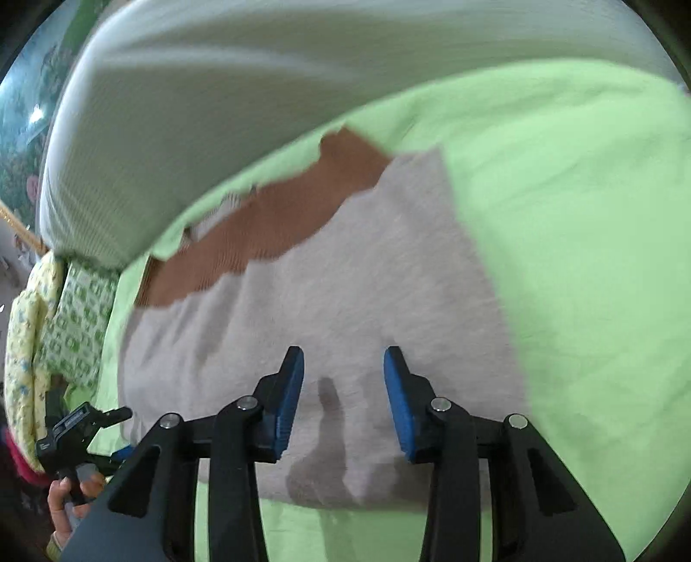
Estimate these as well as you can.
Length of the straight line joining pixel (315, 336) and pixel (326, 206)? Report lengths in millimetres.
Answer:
108mm
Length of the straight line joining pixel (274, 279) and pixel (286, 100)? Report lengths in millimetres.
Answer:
202mm
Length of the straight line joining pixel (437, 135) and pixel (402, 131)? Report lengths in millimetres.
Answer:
35mm
